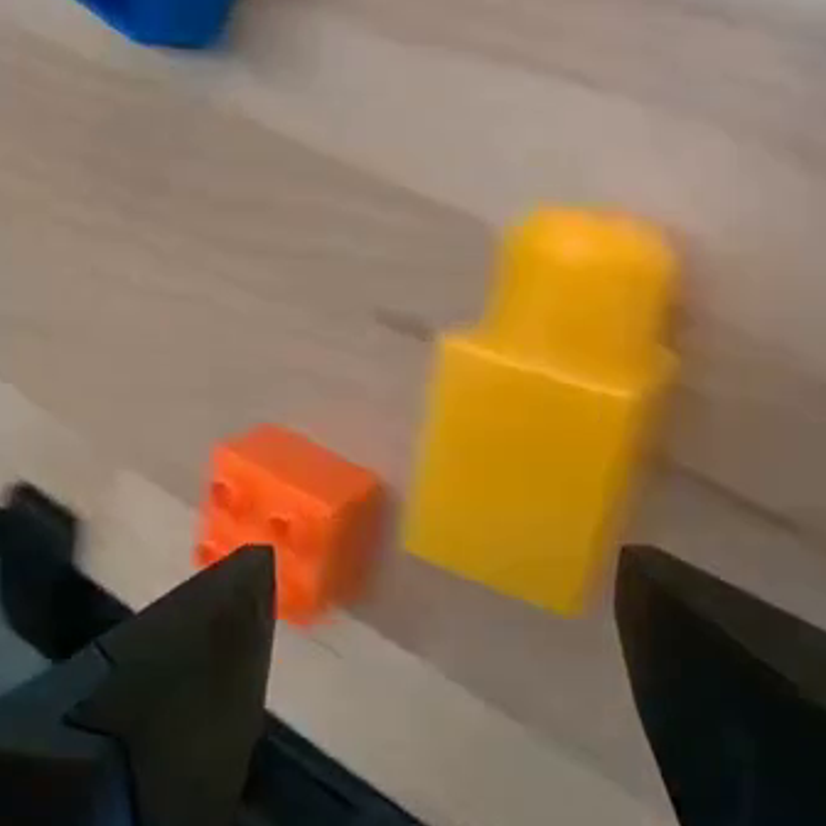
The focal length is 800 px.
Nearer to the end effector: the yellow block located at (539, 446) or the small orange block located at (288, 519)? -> I'd say the yellow block.
